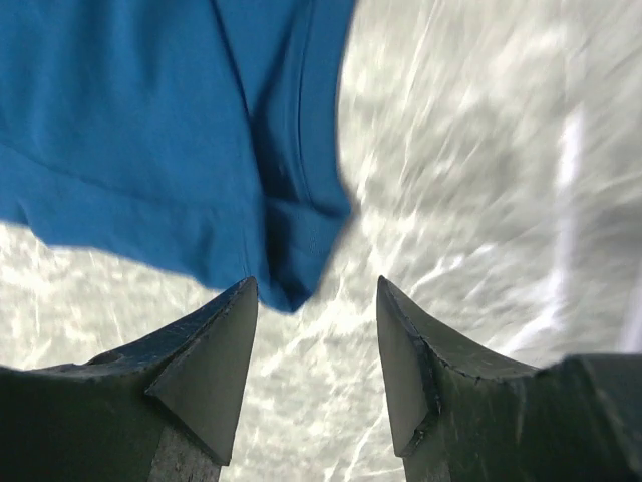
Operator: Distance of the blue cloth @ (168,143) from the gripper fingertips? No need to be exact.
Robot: approximately 0.12 meters
